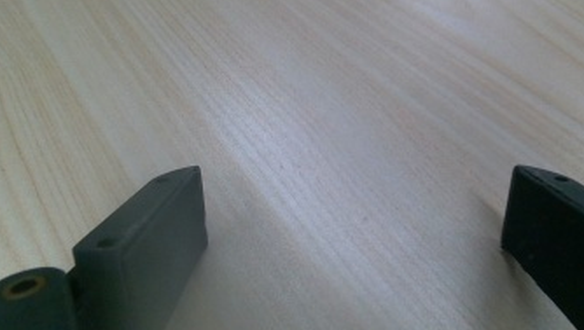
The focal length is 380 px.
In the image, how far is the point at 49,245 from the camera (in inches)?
4.26

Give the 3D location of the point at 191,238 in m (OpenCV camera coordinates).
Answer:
(-0.022, 0.016, 0.084)

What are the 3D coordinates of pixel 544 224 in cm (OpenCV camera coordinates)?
(5.2, 1.2, 7.5)

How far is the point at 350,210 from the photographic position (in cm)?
10.7

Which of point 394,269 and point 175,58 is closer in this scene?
point 394,269

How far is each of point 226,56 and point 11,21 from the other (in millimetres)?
87

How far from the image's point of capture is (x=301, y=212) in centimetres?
10.8

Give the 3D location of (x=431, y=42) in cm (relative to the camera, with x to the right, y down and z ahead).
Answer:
(5.1, -4.5, 13.5)

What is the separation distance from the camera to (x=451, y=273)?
9.7 centimetres

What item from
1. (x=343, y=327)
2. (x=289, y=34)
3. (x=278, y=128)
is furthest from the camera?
(x=289, y=34)

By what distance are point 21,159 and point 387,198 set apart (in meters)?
0.112

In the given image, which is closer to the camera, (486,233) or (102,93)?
(486,233)

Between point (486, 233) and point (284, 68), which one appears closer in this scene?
point (486, 233)

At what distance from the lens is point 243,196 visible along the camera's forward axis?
0.111 meters

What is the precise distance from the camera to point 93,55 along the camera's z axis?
0.467ft

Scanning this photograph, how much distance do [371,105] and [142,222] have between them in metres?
0.082

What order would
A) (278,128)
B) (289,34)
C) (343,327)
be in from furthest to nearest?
(289,34)
(278,128)
(343,327)

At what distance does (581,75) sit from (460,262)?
0.275 feet

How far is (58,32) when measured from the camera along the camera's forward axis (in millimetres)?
149

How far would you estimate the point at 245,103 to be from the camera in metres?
0.127

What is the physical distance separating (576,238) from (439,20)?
101mm

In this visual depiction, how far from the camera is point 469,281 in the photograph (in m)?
0.095
